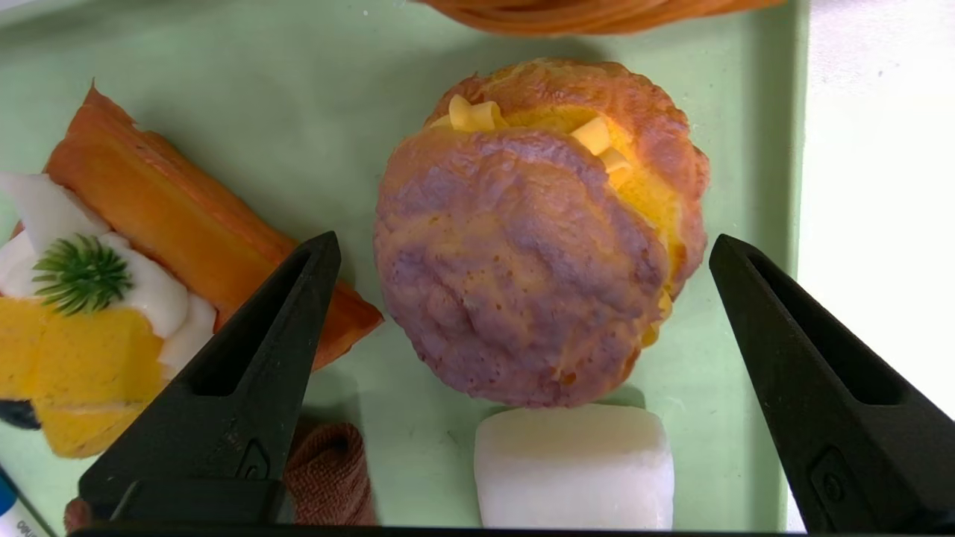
From the image, the width of the round puff bun is estimated at 63 mm.
In this image, the depth of the round puff bun is roughly 82 mm.
